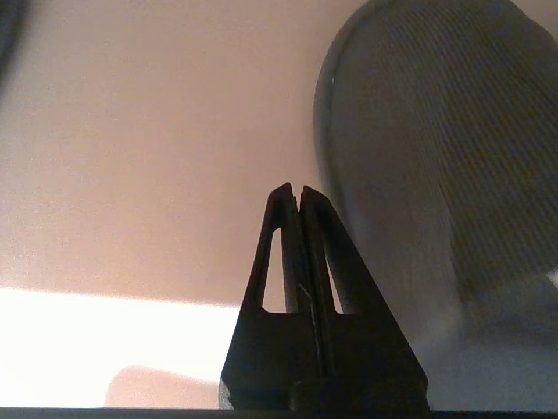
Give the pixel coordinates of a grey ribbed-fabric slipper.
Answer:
(476, 174)

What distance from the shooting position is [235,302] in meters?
0.140

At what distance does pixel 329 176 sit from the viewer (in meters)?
0.158

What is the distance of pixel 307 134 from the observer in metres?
0.155

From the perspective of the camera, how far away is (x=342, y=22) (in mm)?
164

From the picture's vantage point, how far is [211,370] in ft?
0.442

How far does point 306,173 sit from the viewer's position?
0.499 ft
